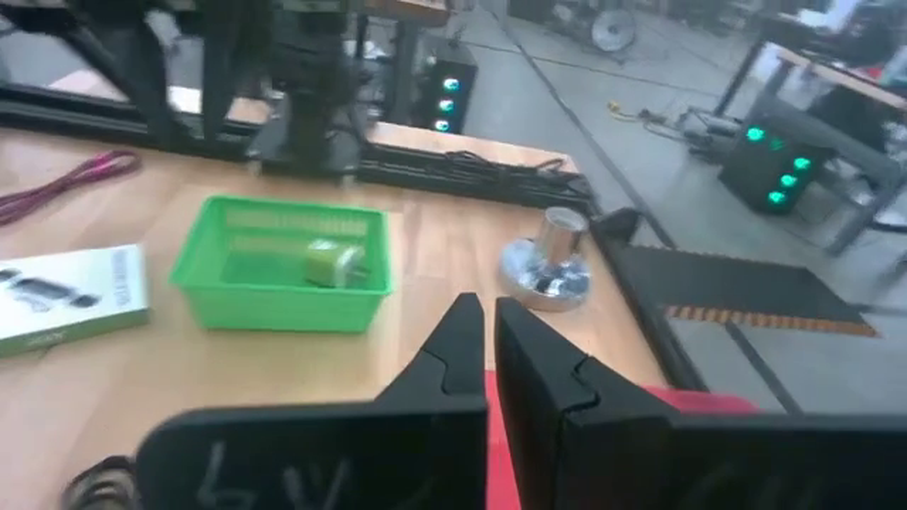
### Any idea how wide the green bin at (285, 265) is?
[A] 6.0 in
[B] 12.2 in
A

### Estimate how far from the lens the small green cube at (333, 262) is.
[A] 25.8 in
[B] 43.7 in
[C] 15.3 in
C

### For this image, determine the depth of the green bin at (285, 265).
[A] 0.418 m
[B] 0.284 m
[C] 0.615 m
A

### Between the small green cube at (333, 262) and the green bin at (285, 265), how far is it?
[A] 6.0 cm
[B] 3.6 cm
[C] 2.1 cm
A

